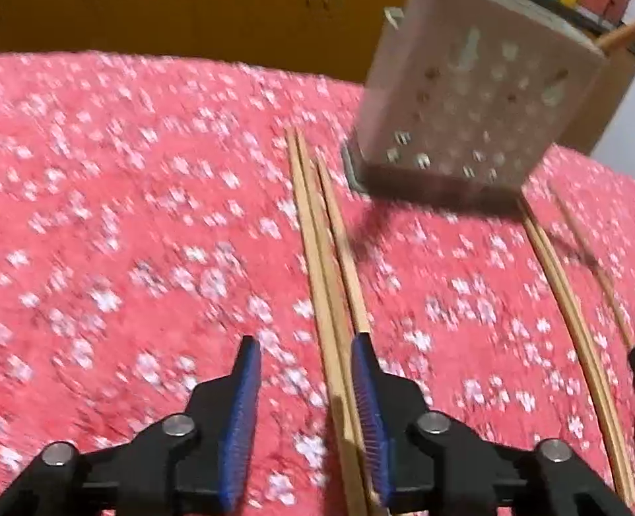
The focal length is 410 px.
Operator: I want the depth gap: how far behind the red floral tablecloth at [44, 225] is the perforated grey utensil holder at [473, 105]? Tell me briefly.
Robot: 3.1 cm behind.
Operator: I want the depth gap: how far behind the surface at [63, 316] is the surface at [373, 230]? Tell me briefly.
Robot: 8.5 cm behind.
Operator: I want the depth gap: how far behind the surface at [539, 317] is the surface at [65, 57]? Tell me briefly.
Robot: 7.3 cm behind.
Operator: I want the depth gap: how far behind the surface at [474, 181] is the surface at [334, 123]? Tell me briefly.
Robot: 4.7 cm behind.
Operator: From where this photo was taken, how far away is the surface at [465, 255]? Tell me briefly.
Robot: 24.4 cm from the camera.
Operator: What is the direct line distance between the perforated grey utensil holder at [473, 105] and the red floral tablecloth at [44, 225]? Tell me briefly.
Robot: I get 24.8 cm.
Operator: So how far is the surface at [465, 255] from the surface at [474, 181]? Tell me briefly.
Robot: Roughly 5.4 cm in a straight line.
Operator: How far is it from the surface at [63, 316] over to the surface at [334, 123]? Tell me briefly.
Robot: That's roughly 23.8 cm.
